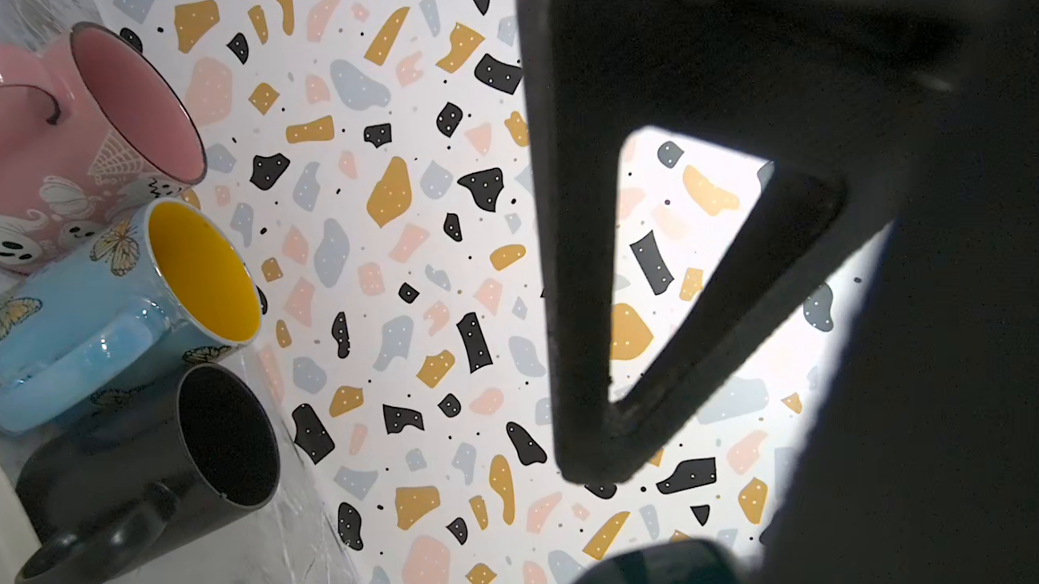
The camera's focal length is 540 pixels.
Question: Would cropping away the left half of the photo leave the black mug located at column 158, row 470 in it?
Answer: No.

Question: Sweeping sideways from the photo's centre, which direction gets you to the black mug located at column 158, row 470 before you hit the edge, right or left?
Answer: Left.

